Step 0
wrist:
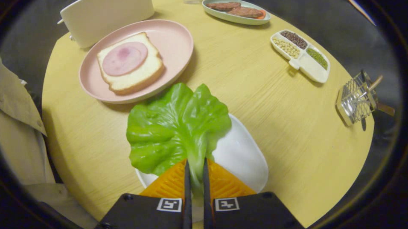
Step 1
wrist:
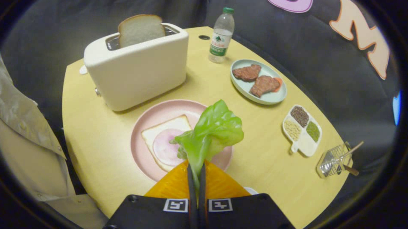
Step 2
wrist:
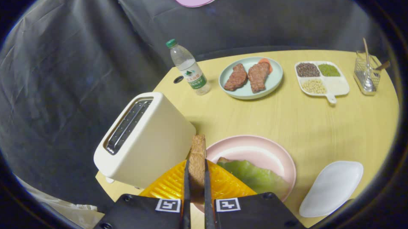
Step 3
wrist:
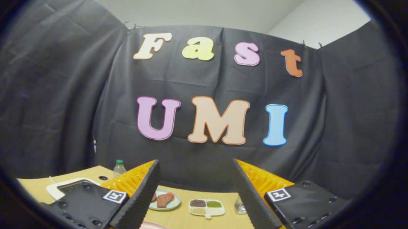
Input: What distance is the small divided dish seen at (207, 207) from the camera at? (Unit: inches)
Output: 19.7 inches
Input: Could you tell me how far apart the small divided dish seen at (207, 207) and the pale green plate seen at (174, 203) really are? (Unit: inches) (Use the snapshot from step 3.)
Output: 5.9 inches
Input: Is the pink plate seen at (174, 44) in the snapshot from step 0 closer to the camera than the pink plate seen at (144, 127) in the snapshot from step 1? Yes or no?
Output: yes
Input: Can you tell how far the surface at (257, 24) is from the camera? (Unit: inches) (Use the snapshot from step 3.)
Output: 71.8 inches
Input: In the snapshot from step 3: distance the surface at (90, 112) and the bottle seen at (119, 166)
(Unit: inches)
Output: 23.8 inches
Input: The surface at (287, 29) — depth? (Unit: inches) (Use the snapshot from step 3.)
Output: 57.2 inches
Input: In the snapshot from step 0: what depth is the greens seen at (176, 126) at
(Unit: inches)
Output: 5.9 inches
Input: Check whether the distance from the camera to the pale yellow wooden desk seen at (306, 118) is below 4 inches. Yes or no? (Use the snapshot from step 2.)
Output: no
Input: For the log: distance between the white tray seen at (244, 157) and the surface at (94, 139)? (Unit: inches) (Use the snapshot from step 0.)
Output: 8.1 inches
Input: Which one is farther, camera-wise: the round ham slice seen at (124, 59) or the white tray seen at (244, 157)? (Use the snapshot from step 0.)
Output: the round ham slice
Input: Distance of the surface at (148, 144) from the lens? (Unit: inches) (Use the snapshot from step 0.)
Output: 5.6 inches
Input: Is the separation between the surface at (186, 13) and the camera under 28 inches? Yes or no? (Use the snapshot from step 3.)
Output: no
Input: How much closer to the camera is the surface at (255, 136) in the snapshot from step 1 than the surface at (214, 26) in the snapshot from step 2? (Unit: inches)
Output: 8.0 inches
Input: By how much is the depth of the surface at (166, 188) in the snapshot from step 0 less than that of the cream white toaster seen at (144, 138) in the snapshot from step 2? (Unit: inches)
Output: 5.5 inches
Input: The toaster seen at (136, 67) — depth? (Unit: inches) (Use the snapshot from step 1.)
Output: 8.4 inches
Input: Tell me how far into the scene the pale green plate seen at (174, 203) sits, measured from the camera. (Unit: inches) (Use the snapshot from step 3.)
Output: 20.1 inches
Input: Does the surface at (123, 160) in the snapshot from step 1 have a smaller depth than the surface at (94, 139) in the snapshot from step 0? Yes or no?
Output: no
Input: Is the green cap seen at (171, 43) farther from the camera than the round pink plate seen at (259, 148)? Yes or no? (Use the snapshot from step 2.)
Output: yes
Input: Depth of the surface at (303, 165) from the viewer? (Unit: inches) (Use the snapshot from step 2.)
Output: 7.8 inches
